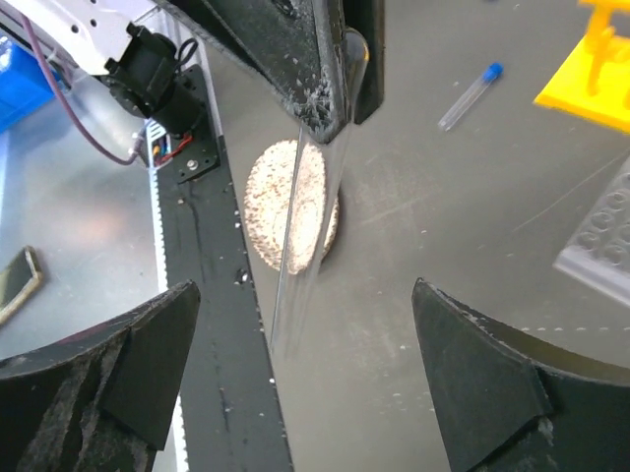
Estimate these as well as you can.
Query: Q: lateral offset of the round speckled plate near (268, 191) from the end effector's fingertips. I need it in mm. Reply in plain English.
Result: The side offset from the fingertips to the round speckled plate near (268, 191) works out to 51 millimetres to the left.
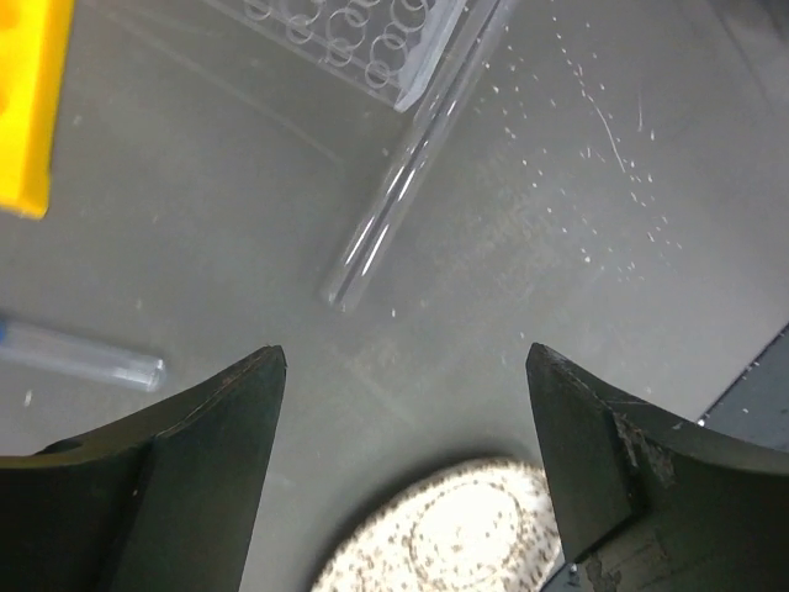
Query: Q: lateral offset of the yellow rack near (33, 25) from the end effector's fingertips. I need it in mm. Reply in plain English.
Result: The side offset from the fingertips to the yellow rack near (33, 25) works out to 140 millimetres to the left.
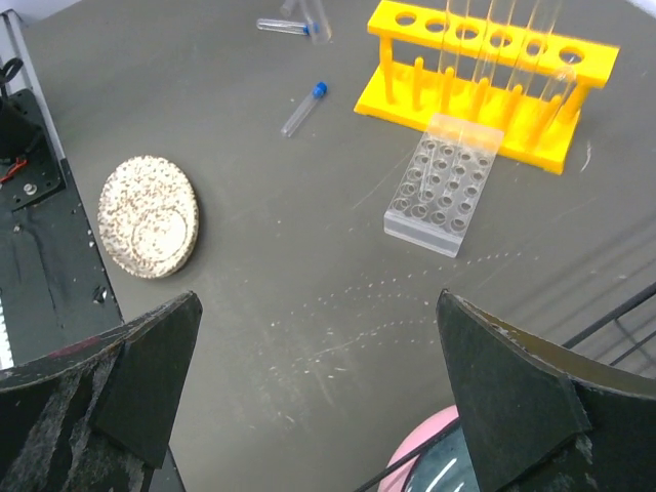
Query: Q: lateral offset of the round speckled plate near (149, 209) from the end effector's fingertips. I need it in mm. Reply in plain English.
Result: The side offset from the fingertips to the round speckled plate near (149, 209) works out to 201 millimetres to the left.
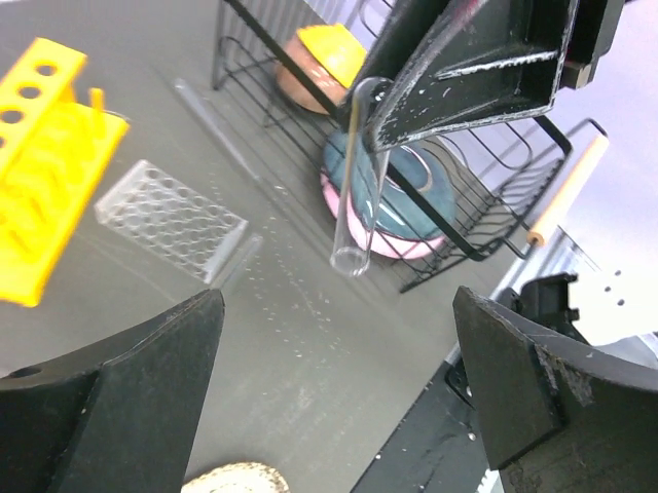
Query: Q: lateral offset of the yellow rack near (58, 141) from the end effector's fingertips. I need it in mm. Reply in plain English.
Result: The side offset from the fingertips to the yellow rack near (58, 141) works out to 301 millimetres to the left.
